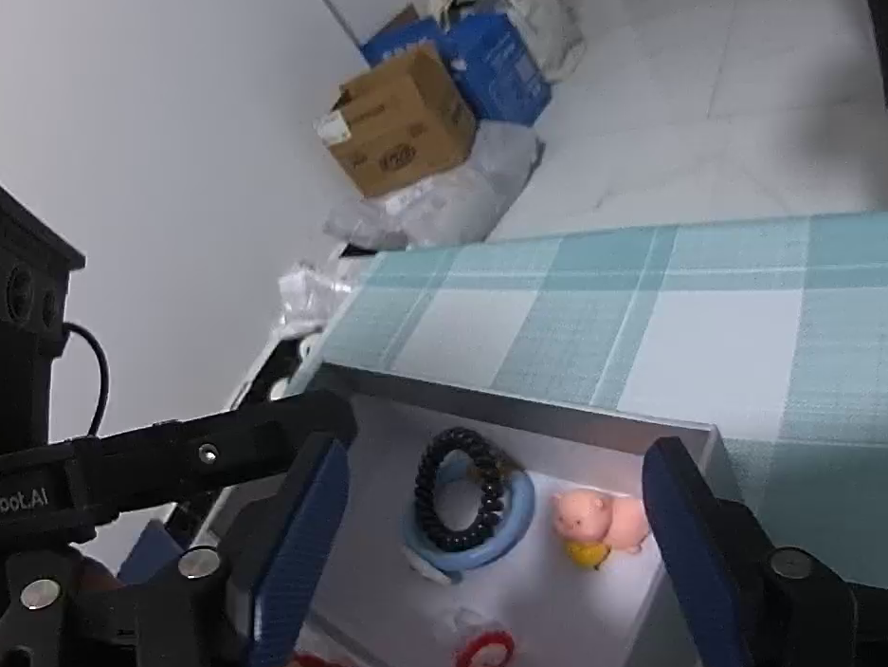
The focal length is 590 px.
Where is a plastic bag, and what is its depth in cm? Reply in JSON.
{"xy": [458, 205], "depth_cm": 112.4}
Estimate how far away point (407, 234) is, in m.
1.141
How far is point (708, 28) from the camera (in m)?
1.373
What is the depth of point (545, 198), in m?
1.176
